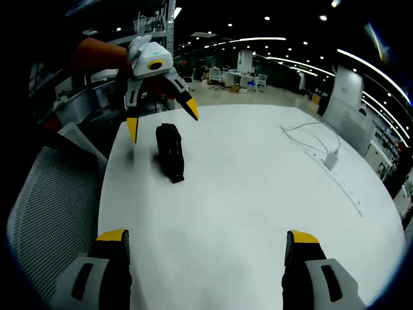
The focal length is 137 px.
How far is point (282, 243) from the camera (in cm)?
16.5
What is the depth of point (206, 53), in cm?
401.7
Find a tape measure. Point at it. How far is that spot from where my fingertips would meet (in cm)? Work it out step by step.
Where the fingertips would meet: at (212, 226), depth ≈ 12.5 cm
Tape measure: at (169, 152), depth ≈ 23.8 cm
Ahead = object depth - fingertip depth = 23.8 - 12.5 = 11.3 cm
Right of the fingertips ≈ -7.2 cm
Down from the fingertips ≈ -8.2 cm
Distance = sqrt(ahead^2 + right^2 + down^2) = sqrt(11.3^2 + (-7.2)^2 + (-8.2)^2) = 15.7 cm
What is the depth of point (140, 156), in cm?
30.3
